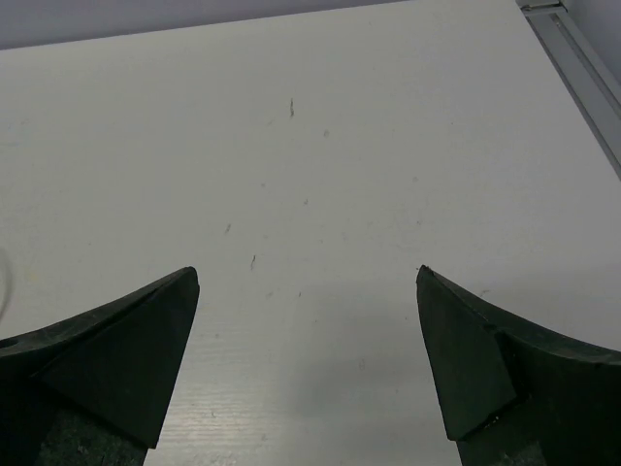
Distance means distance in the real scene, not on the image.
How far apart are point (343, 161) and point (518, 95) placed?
0.171 m

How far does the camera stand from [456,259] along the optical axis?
256 mm

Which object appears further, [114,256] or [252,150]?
[252,150]

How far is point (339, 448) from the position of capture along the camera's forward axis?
20.3 centimetres

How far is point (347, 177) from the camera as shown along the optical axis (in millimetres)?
304

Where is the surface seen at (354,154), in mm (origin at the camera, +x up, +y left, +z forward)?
(63, -30, 317)

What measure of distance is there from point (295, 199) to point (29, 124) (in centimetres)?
30.4

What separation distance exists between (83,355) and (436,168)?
0.897 feet

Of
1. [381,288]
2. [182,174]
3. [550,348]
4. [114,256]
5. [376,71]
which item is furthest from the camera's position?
[376,71]

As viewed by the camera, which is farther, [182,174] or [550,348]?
[182,174]

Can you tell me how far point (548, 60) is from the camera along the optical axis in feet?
1.169

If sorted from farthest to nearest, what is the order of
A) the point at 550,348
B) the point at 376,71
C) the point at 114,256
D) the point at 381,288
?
the point at 376,71 > the point at 114,256 > the point at 381,288 > the point at 550,348

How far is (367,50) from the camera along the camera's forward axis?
15.48 inches

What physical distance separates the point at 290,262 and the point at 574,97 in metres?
0.296

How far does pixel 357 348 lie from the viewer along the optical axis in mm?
231

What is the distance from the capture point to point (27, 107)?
1.326 feet

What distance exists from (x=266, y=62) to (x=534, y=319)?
343mm

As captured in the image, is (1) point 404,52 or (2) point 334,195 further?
(1) point 404,52

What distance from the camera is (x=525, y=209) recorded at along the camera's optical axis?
272 mm

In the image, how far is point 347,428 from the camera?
0.208 m

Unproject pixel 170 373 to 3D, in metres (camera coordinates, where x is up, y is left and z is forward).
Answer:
(-0.047, 0.048, 0.124)

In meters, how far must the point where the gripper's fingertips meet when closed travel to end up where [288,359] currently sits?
0.103

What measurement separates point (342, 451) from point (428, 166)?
21.0 centimetres

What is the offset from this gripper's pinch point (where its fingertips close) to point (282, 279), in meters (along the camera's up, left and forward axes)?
(-0.014, 0.019, 0.113)

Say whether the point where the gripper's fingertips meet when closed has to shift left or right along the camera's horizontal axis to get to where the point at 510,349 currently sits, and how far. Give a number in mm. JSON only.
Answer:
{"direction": "right", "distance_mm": 44}

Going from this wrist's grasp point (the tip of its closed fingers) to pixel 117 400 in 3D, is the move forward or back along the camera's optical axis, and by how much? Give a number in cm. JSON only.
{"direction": "back", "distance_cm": 5.7}

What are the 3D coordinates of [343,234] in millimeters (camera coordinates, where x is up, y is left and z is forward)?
(-2, -18, 276)
